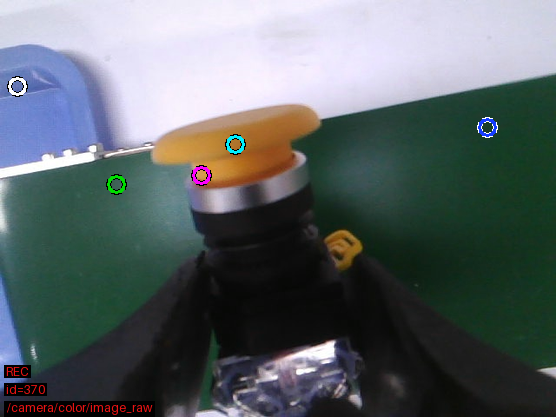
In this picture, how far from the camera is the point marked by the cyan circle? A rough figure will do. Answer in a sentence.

Along the camera's viewing axis, the point marked by the cyan circle is 10 cm out.

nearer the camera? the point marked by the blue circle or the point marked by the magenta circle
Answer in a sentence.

Weighing the point marked by the blue circle against the point marked by the magenta circle for camera distance, the nearer is the point marked by the magenta circle.

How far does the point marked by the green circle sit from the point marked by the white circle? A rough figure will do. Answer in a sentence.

The Euclidean distance from the point marked by the white circle to the point marked by the green circle measures 12 cm.

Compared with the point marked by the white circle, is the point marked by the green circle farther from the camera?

no

